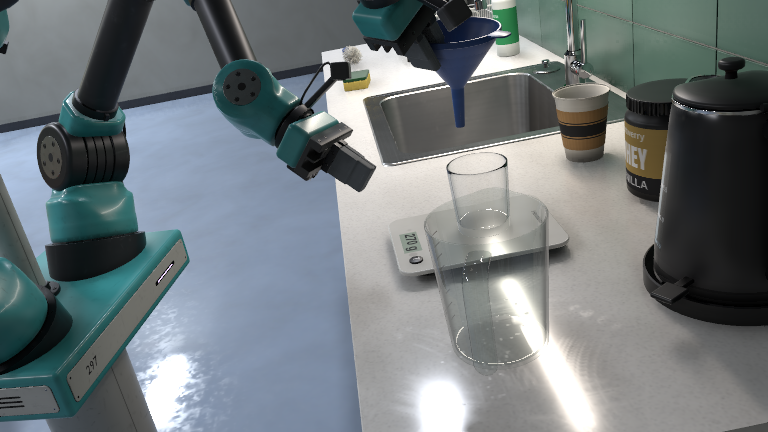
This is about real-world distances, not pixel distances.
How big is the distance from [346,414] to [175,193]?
2.499 meters

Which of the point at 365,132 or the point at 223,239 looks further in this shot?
the point at 223,239

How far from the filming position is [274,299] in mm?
2791

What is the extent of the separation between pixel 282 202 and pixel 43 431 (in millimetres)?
1769

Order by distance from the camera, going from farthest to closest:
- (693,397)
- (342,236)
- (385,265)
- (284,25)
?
(284,25) → (342,236) → (385,265) → (693,397)

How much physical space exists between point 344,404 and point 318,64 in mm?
5032

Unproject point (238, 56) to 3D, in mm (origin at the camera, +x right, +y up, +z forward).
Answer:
(-209, 229, 1004)

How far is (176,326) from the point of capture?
272.6 cm

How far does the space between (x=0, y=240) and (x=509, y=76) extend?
1.183 m

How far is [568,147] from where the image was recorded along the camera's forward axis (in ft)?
3.757

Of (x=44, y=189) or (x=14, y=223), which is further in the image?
(x=44, y=189)

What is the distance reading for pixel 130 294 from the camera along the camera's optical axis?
3.938 ft

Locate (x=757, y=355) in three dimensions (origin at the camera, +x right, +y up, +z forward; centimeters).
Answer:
(34.6, -12.9, 64.8)

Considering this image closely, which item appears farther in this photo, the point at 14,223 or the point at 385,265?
the point at 14,223

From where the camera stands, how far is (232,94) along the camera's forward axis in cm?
90.5

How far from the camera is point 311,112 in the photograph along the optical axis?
3.067 ft

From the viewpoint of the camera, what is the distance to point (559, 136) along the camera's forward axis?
127.6cm

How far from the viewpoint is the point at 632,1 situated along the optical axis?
132.9 centimetres

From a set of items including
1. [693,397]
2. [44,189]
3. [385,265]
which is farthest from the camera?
[44,189]

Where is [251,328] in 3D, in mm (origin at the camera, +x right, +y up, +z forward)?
(-496, -421, 2618)

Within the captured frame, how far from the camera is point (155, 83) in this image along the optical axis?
6628 millimetres

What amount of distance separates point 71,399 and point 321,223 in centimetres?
240.6

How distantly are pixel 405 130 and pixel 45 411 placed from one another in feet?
3.473
